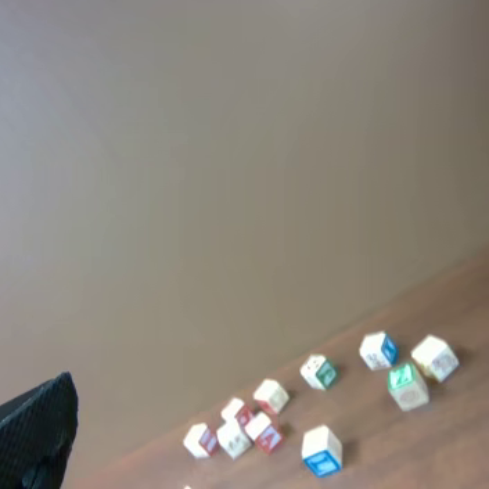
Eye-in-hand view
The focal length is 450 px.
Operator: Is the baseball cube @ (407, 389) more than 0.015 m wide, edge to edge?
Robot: yes
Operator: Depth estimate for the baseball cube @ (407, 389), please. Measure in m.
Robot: 0.454 m
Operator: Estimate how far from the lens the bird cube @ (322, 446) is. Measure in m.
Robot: 0.448 m
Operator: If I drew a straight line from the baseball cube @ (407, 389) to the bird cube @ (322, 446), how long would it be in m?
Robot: 0.103 m
